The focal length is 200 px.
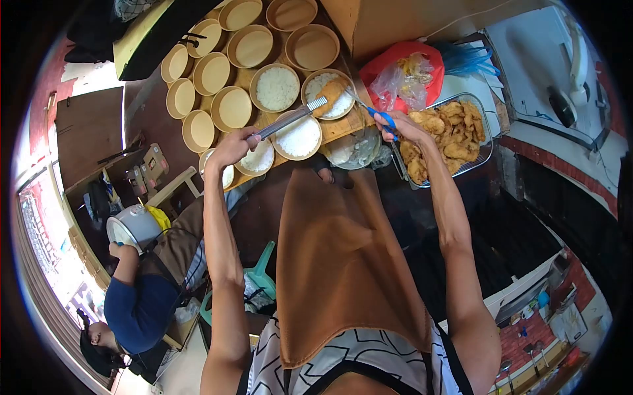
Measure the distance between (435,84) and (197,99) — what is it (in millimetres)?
788

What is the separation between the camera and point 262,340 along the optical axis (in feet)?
0.774

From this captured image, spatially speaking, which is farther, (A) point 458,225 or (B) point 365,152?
(B) point 365,152

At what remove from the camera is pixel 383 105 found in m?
0.536

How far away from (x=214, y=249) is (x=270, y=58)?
0.530m

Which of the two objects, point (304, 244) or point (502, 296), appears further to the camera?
point (502, 296)

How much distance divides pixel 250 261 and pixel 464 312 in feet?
6.150

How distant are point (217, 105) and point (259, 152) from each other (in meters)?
0.220

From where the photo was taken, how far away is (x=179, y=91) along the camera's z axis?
49.0 centimetres

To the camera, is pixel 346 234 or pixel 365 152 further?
pixel 365 152

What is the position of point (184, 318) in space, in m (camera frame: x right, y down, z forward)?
(-1.249, 1.034, 1.239)

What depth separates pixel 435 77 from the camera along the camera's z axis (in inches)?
19.37

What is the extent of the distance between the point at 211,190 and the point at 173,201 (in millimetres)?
1620

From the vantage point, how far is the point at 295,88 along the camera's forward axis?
50.5 cm

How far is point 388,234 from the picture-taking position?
0.412m

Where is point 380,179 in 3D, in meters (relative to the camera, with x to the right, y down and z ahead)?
(0.434, -0.178, 1.537)

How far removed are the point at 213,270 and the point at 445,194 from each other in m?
0.504

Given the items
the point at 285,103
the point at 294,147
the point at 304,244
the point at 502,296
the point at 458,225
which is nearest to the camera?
the point at 458,225

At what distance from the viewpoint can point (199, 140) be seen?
0.592 metres

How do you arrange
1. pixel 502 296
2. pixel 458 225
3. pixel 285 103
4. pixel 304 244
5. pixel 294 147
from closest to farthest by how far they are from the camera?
pixel 458 225
pixel 304 244
pixel 285 103
pixel 294 147
pixel 502 296

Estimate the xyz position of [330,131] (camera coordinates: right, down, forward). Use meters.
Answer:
(0.016, -0.211, 0.574)

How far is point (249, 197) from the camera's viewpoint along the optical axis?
1.467m

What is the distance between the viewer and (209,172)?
1.145 feet
